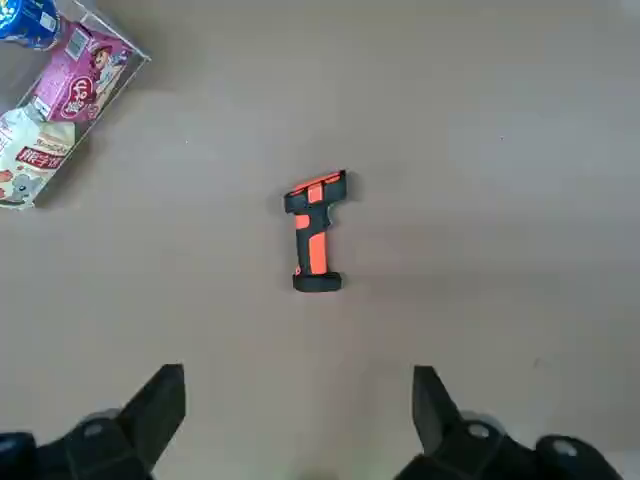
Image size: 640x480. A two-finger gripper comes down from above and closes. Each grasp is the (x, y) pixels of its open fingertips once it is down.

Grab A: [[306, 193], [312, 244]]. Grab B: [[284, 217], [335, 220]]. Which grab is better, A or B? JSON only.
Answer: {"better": "B", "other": "too_narrow"}

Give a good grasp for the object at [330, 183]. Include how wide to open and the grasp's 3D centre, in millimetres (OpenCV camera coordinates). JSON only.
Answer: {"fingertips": [[290, 233], [333, 232]], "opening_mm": 69, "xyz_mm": [-16, -21, 630]}

